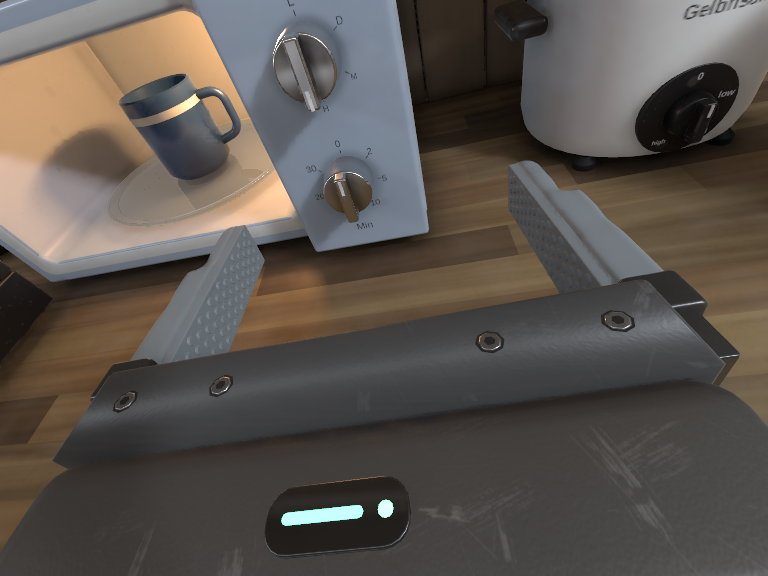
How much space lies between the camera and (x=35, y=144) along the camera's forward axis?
39.3 centimetres

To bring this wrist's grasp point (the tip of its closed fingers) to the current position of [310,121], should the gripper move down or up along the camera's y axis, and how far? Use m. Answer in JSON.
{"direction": "up", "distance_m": 0.086}

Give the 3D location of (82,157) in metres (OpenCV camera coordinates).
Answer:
(-0.385, -0.167, 0.445)

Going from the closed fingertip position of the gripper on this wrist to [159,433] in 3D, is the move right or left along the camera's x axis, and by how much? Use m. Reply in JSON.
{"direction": "left", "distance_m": 0.036}

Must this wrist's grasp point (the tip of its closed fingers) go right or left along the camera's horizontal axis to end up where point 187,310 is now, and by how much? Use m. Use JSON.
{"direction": "left", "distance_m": 0.058}

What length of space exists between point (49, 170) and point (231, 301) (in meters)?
0.454

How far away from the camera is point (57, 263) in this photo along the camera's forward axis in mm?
391

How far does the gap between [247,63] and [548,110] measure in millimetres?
282

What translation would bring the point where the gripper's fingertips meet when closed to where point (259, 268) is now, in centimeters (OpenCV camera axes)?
(-5.1, 2.2, 0.5)

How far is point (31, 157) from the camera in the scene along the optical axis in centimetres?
38.7

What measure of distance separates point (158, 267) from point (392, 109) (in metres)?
0.336

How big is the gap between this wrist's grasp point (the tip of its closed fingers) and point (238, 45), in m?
0.157

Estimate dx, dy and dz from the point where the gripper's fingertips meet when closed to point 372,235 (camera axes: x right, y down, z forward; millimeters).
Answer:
(-7, -18, 172)

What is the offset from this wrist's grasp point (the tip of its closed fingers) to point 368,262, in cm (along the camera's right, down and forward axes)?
(-1.1, 0.6, 18.6)

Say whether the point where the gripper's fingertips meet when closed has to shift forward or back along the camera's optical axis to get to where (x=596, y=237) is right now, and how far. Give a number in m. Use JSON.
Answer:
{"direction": "back", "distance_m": 0.058}

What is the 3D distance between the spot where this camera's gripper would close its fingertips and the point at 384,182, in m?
0.142

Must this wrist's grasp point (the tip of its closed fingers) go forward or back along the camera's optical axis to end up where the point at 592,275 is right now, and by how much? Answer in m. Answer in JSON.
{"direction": "back", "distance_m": 0.066}

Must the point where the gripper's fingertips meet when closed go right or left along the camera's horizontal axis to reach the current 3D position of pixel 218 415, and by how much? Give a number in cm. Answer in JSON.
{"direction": "left", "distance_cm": 2.6}

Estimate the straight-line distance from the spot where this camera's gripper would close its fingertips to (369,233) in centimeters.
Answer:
17.2

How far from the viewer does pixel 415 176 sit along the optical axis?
0.909ft
